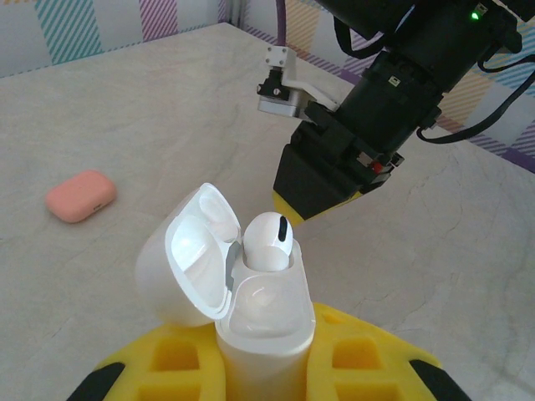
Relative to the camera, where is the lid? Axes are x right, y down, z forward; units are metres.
(-0.013, 0.016, 0.060)
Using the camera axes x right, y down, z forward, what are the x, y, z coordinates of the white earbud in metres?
(0.002, 0.010, 0.094)
